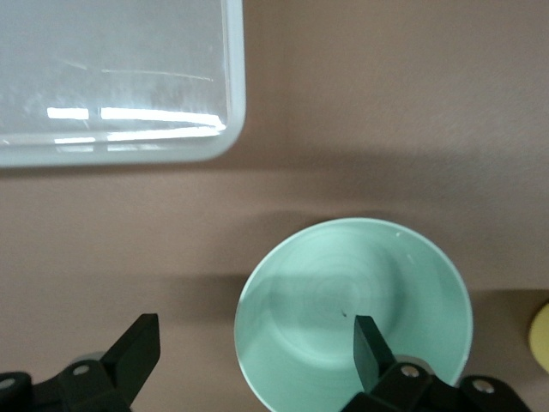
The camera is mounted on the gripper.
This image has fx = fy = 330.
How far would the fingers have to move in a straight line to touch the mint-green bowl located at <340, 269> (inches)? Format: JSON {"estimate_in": 2.7}
